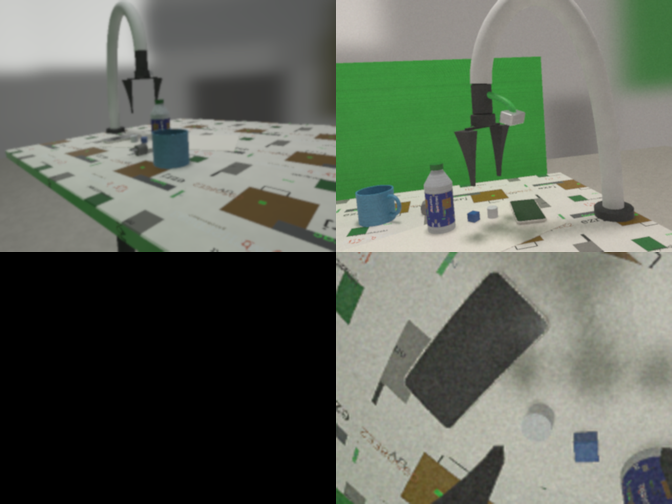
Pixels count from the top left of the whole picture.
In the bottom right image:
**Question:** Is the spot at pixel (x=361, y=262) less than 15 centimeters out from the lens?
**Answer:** No.

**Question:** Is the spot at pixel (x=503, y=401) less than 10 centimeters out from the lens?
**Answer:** No.

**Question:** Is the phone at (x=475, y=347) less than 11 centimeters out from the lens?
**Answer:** No.

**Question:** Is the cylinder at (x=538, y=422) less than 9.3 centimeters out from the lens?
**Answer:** No.

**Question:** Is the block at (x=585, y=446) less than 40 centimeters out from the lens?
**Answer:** Yes.

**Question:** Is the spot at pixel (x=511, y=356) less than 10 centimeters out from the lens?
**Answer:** No.

